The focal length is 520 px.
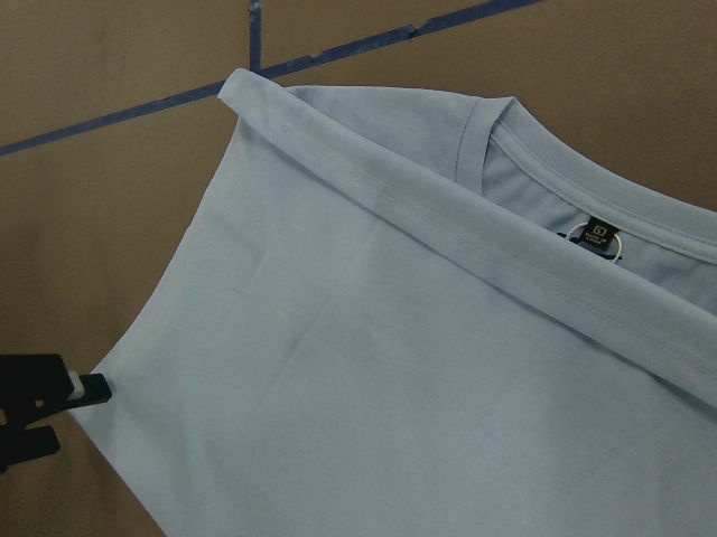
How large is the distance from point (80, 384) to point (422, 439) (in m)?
0.24

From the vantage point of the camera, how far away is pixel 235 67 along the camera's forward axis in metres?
0.40

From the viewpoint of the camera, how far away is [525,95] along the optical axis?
0.985ft

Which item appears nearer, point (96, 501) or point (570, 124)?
point (570, 124)

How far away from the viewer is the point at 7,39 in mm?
542

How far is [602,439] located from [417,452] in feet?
0.32

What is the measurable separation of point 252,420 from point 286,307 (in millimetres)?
77

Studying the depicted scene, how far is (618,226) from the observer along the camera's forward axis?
0.27 meters

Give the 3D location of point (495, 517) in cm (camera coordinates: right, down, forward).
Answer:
(7.1, 13.1, 27.0)

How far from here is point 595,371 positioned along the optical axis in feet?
0.86

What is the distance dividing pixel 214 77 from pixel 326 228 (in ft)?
0.54

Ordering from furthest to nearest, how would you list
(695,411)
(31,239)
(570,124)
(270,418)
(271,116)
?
1. (31,239)
2. (271,116)
3. (270,418)
4. (570,124)
5. (695,411)

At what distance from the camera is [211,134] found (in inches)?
15.61

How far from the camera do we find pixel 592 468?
0.26m

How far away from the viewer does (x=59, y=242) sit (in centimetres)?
45.2

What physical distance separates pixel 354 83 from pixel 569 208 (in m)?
0.16

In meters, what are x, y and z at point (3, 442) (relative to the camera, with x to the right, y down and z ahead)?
(-0.210, 0.104, 0.304)

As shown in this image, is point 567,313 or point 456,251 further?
point 456,251

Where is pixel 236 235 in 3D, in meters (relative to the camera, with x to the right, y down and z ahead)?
(-0.088, -0.022, 0.370)

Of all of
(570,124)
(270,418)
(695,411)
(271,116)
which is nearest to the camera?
(695,411)

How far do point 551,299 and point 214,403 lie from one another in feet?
0.75

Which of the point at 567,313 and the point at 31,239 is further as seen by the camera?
the point at 31,239

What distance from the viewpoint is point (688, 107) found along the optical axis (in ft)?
0.86
